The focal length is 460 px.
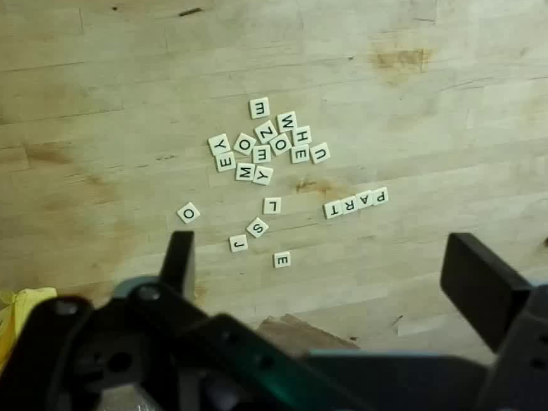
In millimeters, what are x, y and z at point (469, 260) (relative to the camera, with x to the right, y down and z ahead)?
(59, 17, 148)

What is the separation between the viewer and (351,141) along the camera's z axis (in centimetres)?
51.2

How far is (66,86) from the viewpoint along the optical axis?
0.414 m

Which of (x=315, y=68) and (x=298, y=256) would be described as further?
(x=298, y=256)

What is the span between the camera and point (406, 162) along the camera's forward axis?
1.772ft

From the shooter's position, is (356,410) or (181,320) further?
(181,320)

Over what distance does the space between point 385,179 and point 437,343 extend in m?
0.277

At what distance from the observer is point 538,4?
19.80 inches

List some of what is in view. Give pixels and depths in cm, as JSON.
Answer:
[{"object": "tabletop", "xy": [30, 99], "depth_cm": 41.0}]

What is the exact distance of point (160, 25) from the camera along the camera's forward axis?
0.415 meters

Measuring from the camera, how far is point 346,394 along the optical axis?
7.6cm

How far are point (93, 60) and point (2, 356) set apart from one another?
310 mm

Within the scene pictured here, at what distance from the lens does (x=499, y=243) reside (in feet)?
2.051

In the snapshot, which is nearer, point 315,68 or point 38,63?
point 38,63

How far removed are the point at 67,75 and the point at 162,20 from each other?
0.101 meters

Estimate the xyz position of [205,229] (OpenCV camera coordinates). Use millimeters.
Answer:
(-77, 26, 509)

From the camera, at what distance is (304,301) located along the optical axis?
58.5 cm

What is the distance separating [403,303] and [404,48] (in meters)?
0.323
